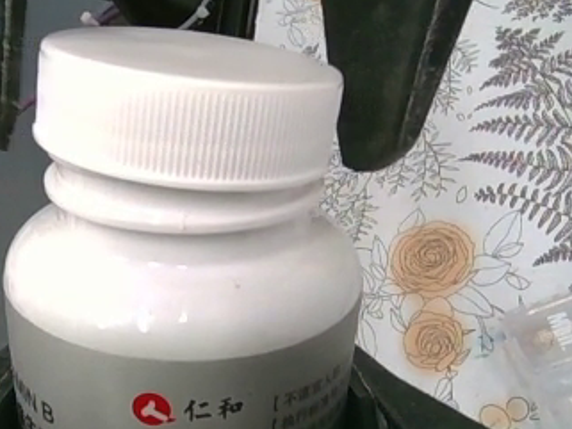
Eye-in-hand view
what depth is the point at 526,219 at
The point at 526,219 sits about 13.1 in away.

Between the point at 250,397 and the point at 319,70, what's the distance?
Close to 1.6 in.

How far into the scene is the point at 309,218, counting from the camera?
Looks like 3.6 in.

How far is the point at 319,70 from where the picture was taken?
Roughly 3.5 in.

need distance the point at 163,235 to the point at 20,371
They're about 1.1 in apart.

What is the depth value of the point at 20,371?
Depth: 3.5 in.

